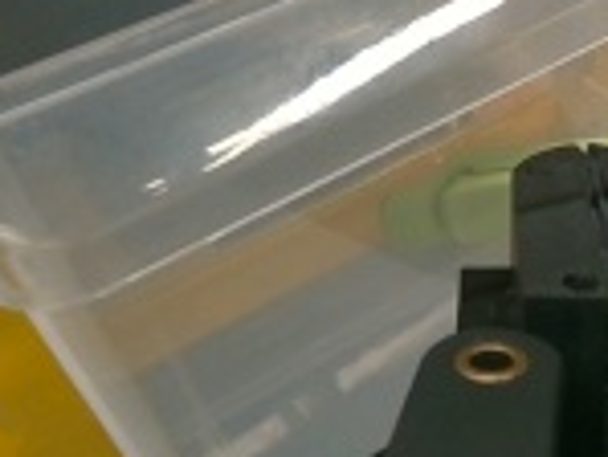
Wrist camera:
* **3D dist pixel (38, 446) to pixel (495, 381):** 11.4 centimeters
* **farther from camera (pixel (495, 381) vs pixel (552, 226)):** pixel (552, 226)
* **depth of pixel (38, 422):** 16.3 centimeters
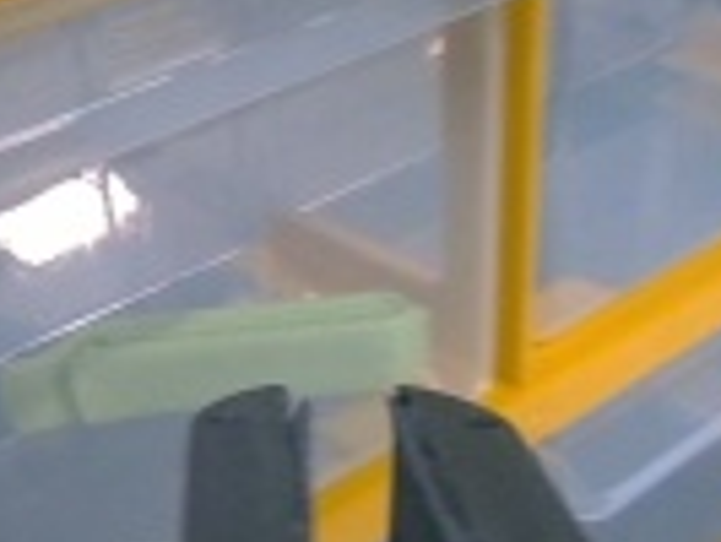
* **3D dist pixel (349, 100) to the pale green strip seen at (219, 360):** 3.8 centimeters
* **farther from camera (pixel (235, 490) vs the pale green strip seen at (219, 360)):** the pale green strip seen at (219, 360)
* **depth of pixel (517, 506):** 9.0 centimeters
